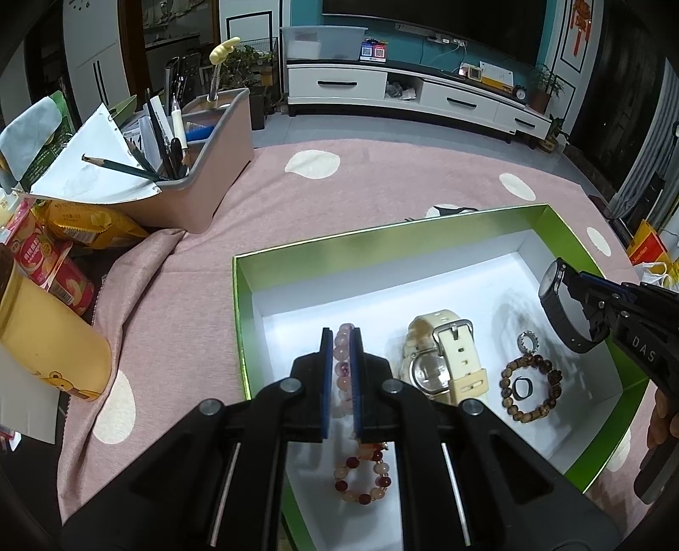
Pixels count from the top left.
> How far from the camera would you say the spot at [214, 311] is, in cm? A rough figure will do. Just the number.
19
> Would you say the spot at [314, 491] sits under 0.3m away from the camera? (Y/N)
Y
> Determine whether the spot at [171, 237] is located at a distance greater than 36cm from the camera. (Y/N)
N
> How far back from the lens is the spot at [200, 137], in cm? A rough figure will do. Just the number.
24
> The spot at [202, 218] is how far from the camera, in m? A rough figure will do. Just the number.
0.23
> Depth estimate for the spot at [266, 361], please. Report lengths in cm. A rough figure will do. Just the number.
15
